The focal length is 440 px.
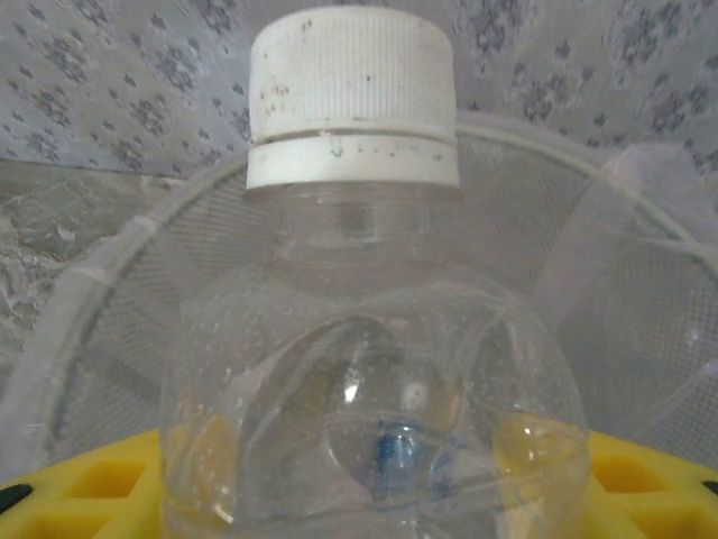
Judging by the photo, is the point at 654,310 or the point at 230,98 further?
the point at 230,98

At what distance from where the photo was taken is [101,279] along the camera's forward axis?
16.5 centimetres

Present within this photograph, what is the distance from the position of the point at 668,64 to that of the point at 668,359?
281 mm

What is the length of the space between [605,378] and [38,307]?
0.543m

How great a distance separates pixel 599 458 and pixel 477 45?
36.7cm

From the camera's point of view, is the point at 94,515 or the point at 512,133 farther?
the point at 512,133

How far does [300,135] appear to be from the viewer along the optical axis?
7.4 cm

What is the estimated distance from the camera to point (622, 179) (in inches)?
7.49

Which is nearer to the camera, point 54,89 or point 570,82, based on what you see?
point 570,82

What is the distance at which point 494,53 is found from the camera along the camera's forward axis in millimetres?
364

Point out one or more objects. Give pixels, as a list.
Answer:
- clear plastic bottle (359, 338)

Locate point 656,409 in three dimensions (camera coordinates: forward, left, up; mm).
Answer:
(197, -135, -63)

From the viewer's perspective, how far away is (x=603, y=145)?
1.399ft

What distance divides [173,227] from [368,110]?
138 millimetres

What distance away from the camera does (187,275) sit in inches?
7.33

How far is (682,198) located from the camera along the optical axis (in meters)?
0.185

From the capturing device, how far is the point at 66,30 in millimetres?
406

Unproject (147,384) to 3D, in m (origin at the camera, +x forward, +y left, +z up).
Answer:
(0.170, 0.083, -0.045)
